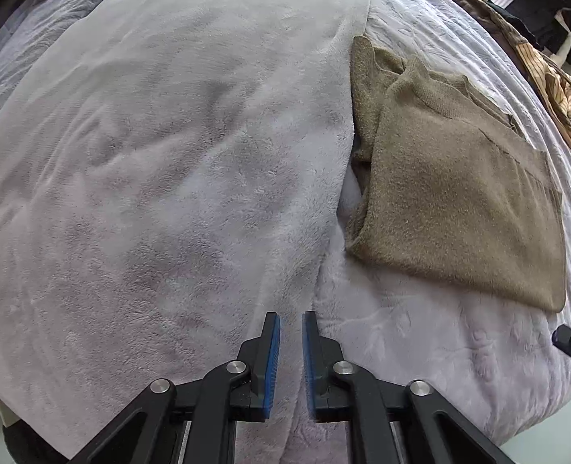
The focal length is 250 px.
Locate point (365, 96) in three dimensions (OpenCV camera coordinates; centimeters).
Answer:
(7.2, -12.7, 19.5)

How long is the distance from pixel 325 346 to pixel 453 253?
160 millimetres

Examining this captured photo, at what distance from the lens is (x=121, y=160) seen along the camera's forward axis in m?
0.156

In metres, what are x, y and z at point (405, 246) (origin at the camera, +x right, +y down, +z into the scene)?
(0.091, 0.010, 0.173)

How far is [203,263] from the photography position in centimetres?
15.3

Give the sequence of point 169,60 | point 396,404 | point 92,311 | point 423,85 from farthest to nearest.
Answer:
point 423,85
point 169,60
point 92,311
point 396,404

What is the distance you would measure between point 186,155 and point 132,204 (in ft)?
0.172

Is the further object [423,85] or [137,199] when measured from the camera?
[423,85]

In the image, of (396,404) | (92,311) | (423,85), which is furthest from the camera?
(423,85)

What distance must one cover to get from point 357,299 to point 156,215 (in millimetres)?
150

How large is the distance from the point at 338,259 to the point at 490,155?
0.822 feet

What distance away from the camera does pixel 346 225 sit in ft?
0.570

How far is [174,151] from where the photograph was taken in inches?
6.46

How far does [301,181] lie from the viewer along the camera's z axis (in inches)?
6.57

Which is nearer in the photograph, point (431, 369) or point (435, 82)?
point (431, 369)

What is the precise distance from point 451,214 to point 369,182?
87 mm

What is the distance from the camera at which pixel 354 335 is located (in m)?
0.154

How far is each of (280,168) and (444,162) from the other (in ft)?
0.521

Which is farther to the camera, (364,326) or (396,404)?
(364,326)

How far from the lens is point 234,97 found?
18.1 cm

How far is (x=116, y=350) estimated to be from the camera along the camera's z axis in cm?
13.1

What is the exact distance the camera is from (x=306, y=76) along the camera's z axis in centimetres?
19.7

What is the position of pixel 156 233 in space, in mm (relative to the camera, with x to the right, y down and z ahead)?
(-87, -1, 151)
